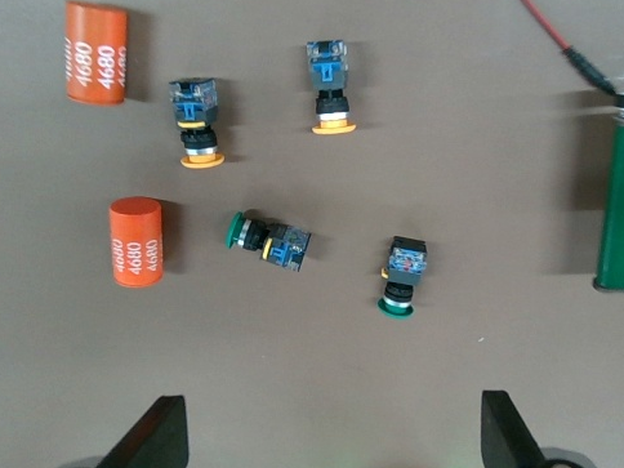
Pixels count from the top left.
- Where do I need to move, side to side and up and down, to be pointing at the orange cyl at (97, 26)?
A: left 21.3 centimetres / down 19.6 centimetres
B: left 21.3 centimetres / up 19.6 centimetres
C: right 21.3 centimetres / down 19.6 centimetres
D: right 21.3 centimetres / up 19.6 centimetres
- B
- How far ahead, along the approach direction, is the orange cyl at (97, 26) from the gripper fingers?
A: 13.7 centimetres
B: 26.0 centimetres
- B
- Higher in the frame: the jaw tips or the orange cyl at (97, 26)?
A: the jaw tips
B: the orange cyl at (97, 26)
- B
